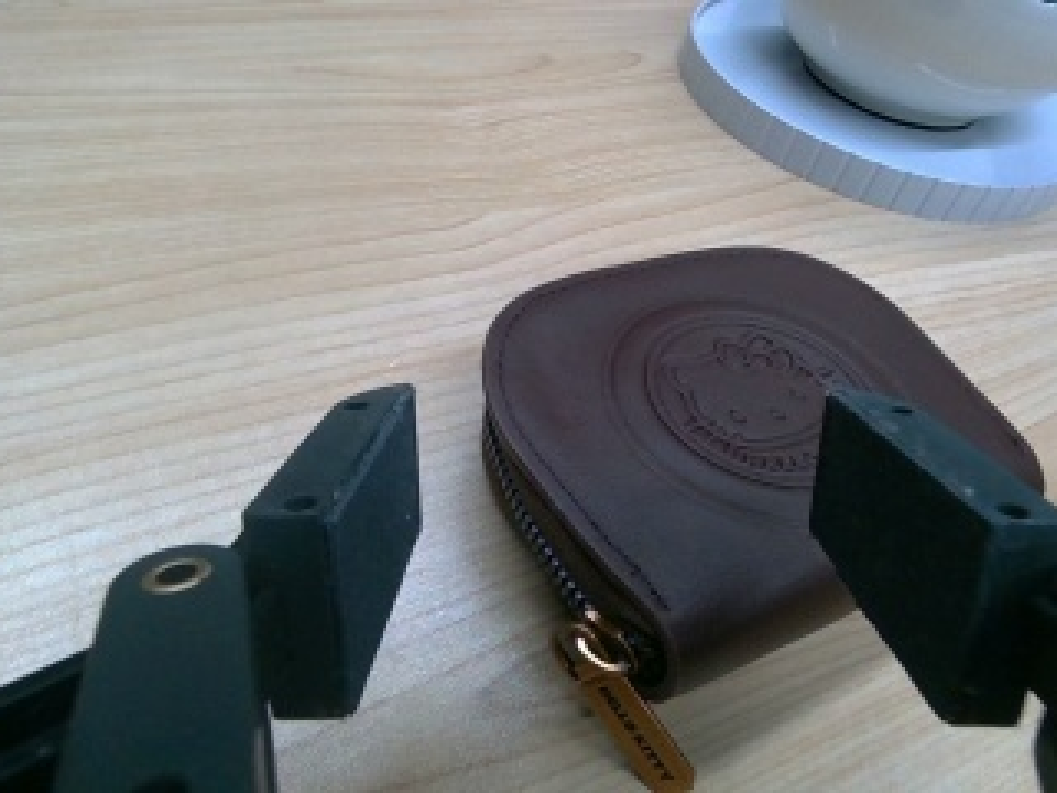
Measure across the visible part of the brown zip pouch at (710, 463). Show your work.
Real size ≈ 8.6 cm
Edges: (557, 282), (838, 615)
Size in the image = √((838 − 557)² + (615 − 282)²) = 436 px
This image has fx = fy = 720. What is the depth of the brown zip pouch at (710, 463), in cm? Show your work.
Depth = focal length × real size ÷ size in the image = 720 × 8.6 ÷ 436 = 14.2 cm
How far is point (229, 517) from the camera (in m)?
0.141
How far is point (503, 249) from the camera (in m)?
0.207
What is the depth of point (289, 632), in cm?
7.1
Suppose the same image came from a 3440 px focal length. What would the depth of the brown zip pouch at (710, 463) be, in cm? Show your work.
Depth = focal length × real size ÷ size in the image = 3440 × 8.6 ÷ 436 = 67.9 cm
